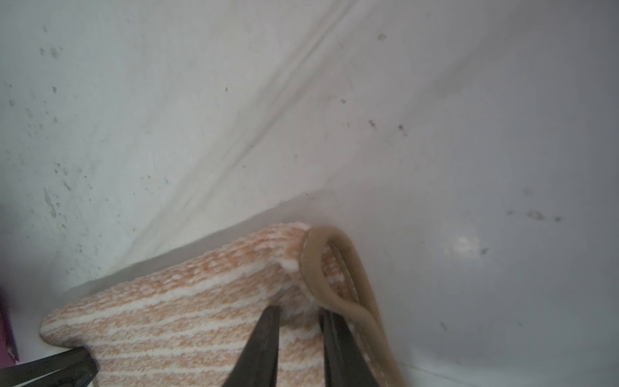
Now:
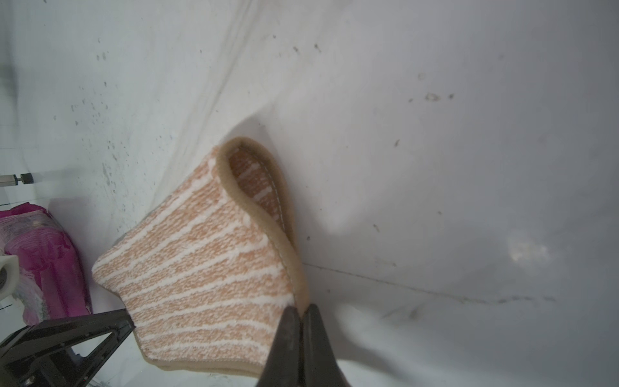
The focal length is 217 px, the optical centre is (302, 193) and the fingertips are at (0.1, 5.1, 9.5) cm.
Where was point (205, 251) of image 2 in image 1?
[234, 331]
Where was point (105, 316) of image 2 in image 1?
[58, 373]
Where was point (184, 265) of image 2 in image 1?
[197, 341]
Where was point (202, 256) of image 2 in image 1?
[229, 335]
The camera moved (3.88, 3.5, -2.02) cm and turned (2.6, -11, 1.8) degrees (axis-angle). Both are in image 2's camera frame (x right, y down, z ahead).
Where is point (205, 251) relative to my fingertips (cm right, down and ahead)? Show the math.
Same point in image 1: (234, 331)
Lens distortion: small
With the camera's turn undone = (234, 331) rotated by (-2.6, 11, -1.8) degrees = (281, 341)
Parallax in y = 341 - 251 = 90 px
Pixels from centre = 341 - 193 = 148 px
Depth = (focal length * move down - pixels from centre * move ahead) / parallax = (217 * 3.5 - 148 * (-2.02)) / 90 = (759.5 - (-298.96)) / 90 = 1058.46 / 90 = 11.8 cm
Right of the camera ~ -5.3 cm
Down from the camera ~ 2.9 cm
Offset = (right, down, depth) - fingertips = (-5.3, 2.9, 11.8) - (0.1, 5.1, 9.5) = (-5.4, -2.2, 2.3) cm
Is that point where the fingertips would close? no
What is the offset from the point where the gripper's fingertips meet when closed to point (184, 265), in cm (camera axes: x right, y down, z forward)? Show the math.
Same point in image 1: (197, 341)
Lens distortion: small
With the camera's turn undone = (197, 341) rotated by (-2.6, 11, -1.8) degrees = (247, 347)
Parallax in y = 347 - 265 = 82 px
Pixels from centre = 347 - 193 = 154 px
Depth = (focal length * move down - pixels from centre * move ahead) / parallax = (217 * 3.5 - 154 * (-2.02)) / 82 = (759.5 - (-311.08)) / 82 = 1070.58 / 82 = 13.1 cm
Right of the camera ~ -7.1 cm
Down from the camera ~ 4.0 cm
Offset = (right, down, depth) - fingertips = (-7.1, 4.0, 13.1) - (0.1, 5.1, 9.5) = (-7.2, -1.1, 3.6) cm
Is that point where the fingertips would close? no
